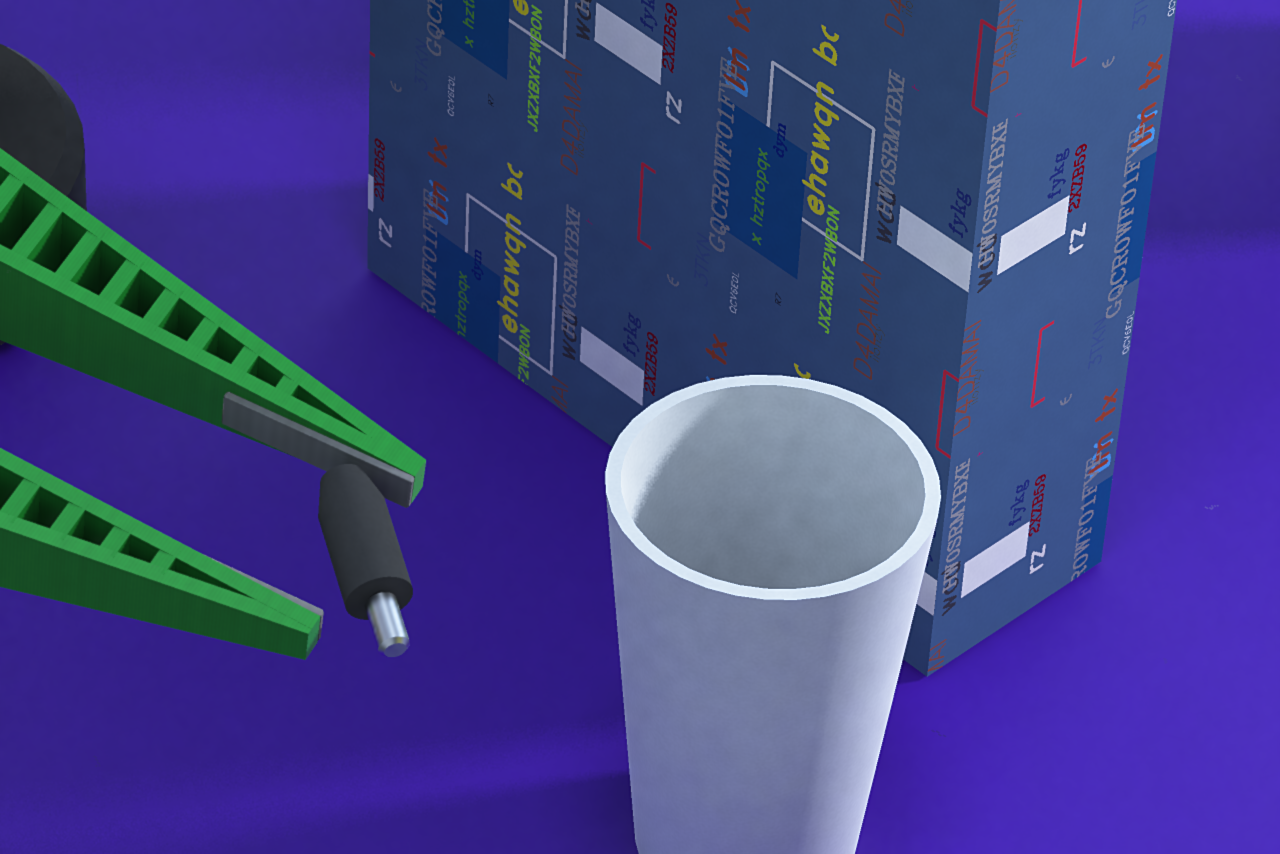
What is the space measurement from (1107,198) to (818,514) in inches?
3.48

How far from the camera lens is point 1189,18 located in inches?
51.95

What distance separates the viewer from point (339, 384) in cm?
120.3

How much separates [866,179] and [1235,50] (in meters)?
0.258

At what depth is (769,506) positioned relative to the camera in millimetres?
1077

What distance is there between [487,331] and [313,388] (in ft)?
0.945

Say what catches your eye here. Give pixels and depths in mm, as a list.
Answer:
- plug (365,554): 898 mm

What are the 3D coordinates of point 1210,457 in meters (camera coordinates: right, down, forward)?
(0.128, 0.007, 1.197)

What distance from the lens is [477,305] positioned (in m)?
1.205

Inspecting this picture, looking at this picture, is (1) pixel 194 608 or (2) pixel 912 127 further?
(2) pixel 912 127

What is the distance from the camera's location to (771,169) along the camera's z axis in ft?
3.605

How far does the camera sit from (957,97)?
3.421 ft

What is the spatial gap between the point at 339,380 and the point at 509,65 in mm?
94

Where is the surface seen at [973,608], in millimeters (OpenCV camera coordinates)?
(71, 39, 1138)

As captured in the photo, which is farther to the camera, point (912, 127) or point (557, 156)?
point (557, 156)

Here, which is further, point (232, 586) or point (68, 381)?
point (68, 381)

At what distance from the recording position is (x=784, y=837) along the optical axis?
1.067 metres

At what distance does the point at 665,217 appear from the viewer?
1135mm
